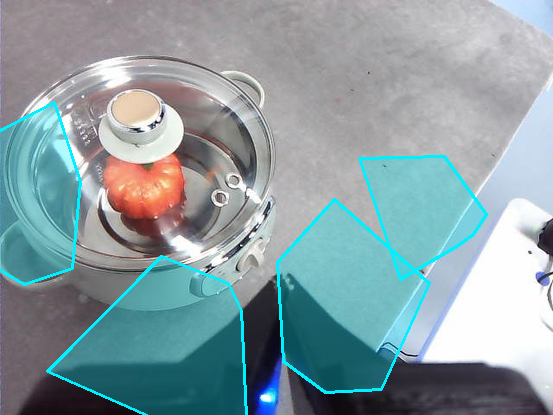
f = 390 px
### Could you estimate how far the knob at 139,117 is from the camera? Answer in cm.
Looks like 32.7 centimeters.

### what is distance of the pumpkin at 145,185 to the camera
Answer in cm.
It's 38.9 centimeters away.

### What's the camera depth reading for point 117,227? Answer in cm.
I'd say 42.5 centimeters.

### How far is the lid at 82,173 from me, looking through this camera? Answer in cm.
41.9 centimeters, roughly.

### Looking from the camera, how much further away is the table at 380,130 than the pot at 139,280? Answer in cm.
27.0 centimeters, approximately.

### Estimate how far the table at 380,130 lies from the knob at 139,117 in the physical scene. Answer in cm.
It's about 39.0 centimeters.

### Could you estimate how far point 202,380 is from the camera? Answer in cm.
That's 5.4 centimeters.

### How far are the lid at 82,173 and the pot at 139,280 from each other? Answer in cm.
The distance is about 15.8 centimeters.

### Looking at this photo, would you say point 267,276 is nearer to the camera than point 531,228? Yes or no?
Yes

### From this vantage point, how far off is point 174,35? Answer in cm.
It's roughly 63.9 centimeters from the lens.

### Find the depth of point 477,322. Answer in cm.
Somewhere near 47.6 centimeters.

